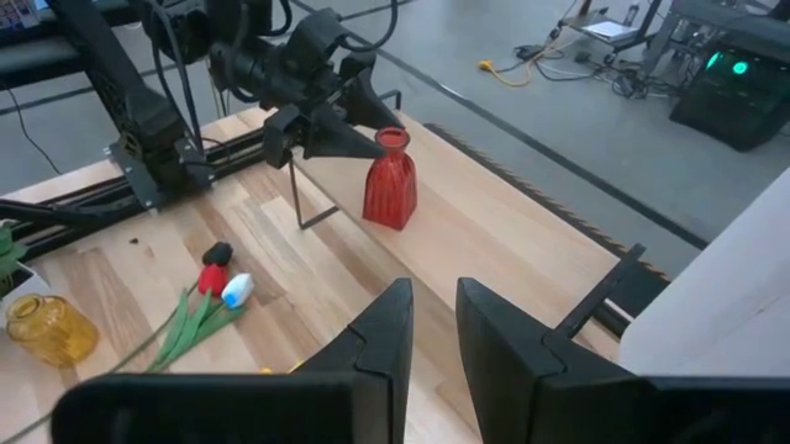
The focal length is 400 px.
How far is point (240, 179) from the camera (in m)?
0.737
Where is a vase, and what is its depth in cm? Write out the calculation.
Location: (389, 185)
Opposite edges: (387, 226), (397, 127)
Apparent size = √((397 - 387)² + (226 - 127)²) = 100 px
True size ≈ 11.4 cm
Distance from the camera = focal length · true size / apparent size = 400 · 11.4 / 100 = 45.6 cm
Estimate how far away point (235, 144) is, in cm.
77.9
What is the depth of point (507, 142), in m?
2.271
